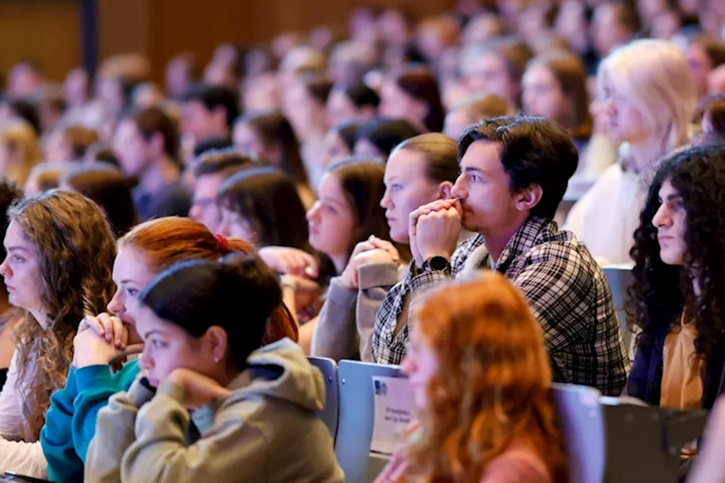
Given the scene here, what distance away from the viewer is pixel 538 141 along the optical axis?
5.96 meters

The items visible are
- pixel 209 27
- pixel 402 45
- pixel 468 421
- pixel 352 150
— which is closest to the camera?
pixel 468 421

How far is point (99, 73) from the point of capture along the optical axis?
20.4 metres

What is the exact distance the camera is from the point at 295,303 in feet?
24.3

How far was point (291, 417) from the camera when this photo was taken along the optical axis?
4.82 m

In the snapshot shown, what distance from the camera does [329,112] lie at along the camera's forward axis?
40.1 ft

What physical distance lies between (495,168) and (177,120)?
30.4 feet

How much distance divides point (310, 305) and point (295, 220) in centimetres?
43

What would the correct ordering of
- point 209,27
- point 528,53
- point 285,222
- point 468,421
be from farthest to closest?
point 209,27
point 528,53
point 285,222
point 468,421

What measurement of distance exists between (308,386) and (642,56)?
3663 mm

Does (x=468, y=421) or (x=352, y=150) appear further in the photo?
(x=352, y=150)

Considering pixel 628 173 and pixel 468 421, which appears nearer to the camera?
pixel 468 421

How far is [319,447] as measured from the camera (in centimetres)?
493

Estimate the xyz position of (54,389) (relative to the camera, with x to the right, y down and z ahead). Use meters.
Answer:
(-0.73, 0.35, 6.11)

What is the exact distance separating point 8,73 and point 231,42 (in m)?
2.28

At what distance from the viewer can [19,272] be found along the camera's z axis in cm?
631

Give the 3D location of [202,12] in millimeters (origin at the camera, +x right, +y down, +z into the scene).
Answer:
(-1460, -2090, 23507)

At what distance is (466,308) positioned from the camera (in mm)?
4273

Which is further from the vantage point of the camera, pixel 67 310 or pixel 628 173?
pixel 628 173

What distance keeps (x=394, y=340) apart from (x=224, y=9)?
709 inches

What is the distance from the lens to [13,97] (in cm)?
1813

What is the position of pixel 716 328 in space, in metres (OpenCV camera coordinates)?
(0.72, 0.18, 5.22)

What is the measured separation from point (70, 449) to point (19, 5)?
17113mm
